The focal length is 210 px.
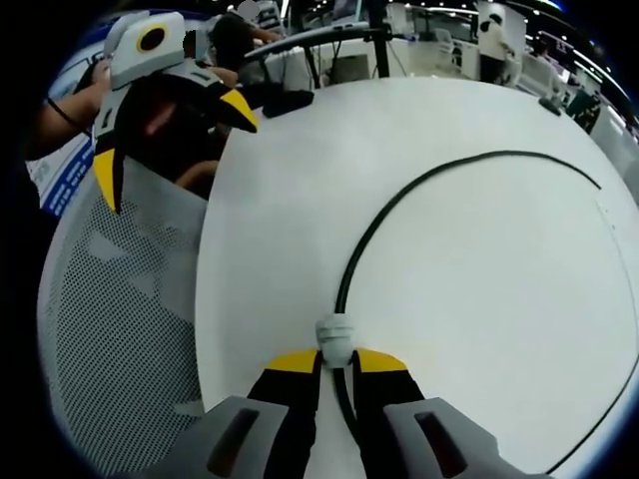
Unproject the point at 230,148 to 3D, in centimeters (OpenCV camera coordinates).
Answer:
(-16.7, -16.9, 30.2)

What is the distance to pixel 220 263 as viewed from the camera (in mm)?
182

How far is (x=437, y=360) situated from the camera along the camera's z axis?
0.11 m

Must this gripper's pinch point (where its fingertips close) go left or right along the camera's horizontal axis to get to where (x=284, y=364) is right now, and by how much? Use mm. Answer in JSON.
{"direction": "left", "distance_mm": 24}

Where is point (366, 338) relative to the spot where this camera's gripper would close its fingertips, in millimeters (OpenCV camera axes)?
(21, -2, 3)

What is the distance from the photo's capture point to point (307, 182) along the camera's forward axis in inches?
8.35

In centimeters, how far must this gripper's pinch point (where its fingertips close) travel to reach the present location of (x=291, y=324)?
3.6

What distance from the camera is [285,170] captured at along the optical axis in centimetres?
23.1

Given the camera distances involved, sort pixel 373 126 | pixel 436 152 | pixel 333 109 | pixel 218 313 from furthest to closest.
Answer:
pixel 333 109 → pixel 373 126 → pixel 436 152 → pixel 218 313

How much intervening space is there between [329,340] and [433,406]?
2.99 inches

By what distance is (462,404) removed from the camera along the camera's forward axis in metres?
0.09

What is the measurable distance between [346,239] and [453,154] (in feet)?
0.56

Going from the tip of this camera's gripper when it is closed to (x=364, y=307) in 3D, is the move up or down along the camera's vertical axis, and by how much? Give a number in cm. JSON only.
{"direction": "up", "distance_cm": 2.1}

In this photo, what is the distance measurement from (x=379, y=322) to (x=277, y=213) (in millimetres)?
136

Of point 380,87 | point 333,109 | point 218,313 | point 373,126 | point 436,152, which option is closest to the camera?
point 218,313

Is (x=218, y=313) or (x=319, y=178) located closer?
(x=218, y=313)

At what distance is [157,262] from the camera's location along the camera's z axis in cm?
17.1

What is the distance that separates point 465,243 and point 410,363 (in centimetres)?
10.2

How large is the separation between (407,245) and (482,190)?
0.11 m

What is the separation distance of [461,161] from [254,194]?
237 mm

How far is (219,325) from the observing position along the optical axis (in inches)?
5.95

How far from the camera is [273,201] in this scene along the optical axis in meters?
0.21

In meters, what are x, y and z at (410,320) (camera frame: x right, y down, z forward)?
(0.055, 0.049, 0.128)

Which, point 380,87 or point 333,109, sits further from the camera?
point 380,87

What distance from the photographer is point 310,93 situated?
1.049ft

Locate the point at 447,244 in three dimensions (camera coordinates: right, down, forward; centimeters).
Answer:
(9.4, -0.2, 14.9)
